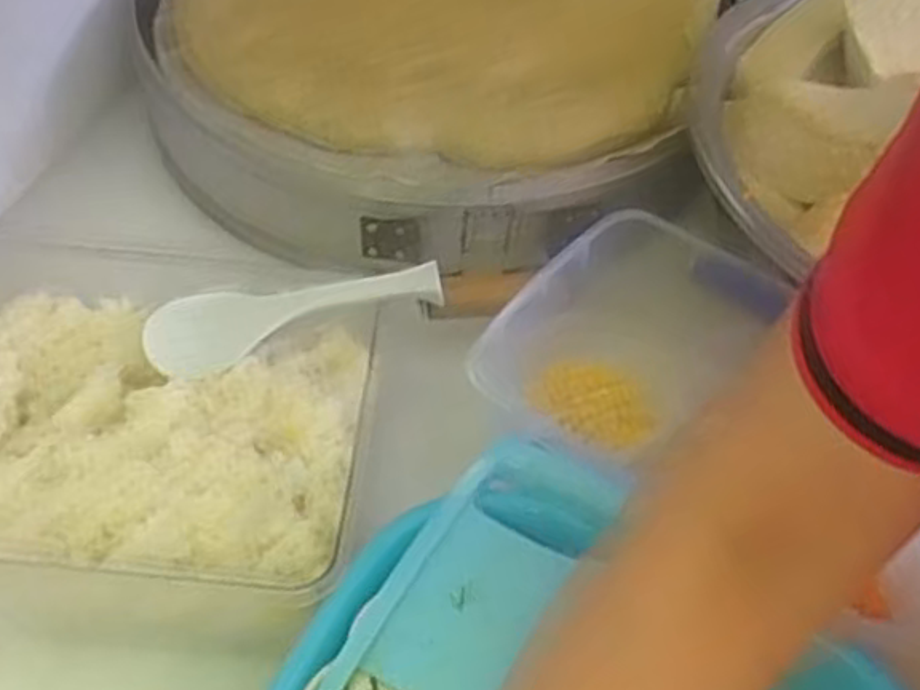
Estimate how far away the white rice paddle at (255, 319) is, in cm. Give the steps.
Opposite edges: (143, 349), (439, 275)
Actual size ≈ 19.9 cm
Size in the image = √((439 − 143)² + (349 − 275)²) = 305 px
Focal length ≈ 1030 px
Depth = focal length × actual size ÷ size in the image = 1030 × 19.9 ÷ 305 = 67.2 cm
